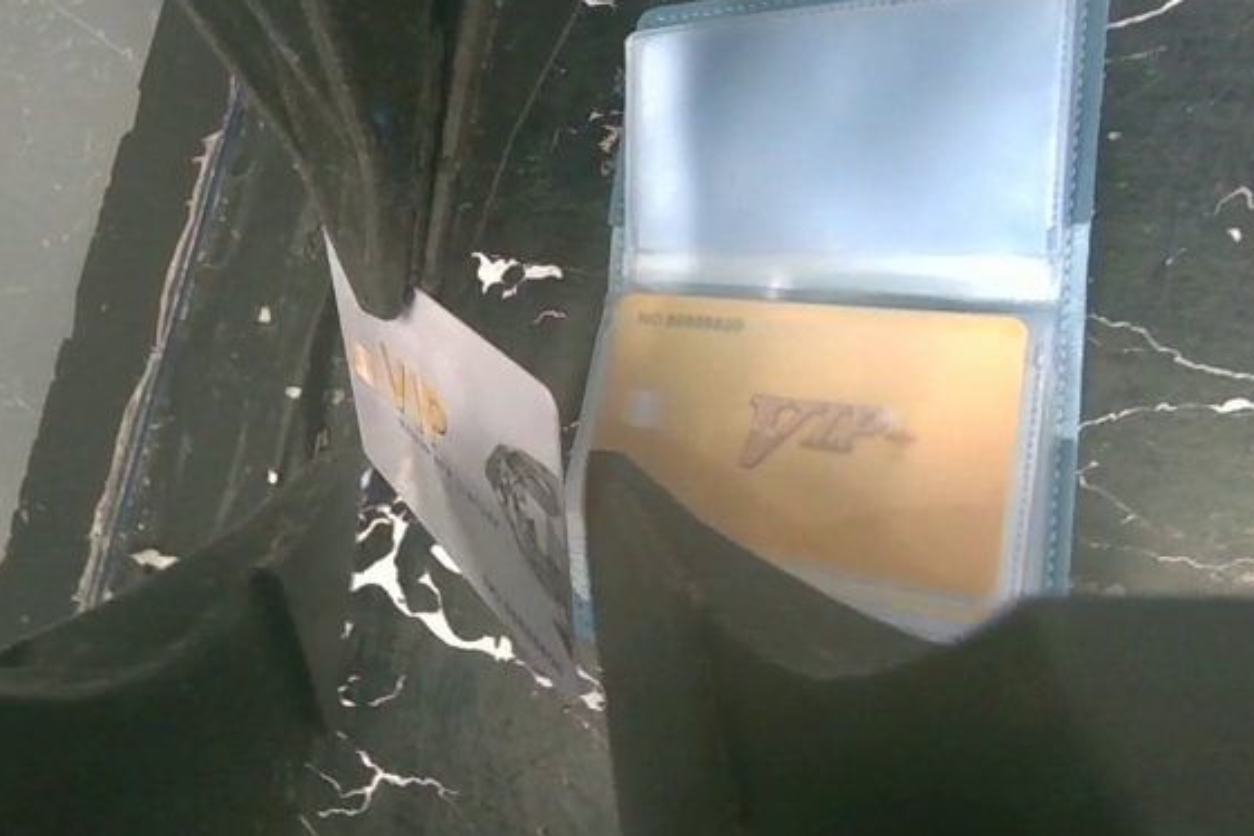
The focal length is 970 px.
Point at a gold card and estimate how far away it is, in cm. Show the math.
Position in the image: (819, 416)
Edge pixels: (597, 416), (1020, 458)
Size in the image = sqrt((1020 - 597)**2 + (458 - 416)**2) = 425 px
True size ~ 8.5 cm
Distance = focal length * true size / size in the image = 970 * 8.5 / 425 = 19.4 cm
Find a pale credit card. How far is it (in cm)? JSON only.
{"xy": [457, 416], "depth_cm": 14.8}
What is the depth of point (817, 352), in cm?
20.2
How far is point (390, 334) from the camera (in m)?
0.164
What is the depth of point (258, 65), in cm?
14.5
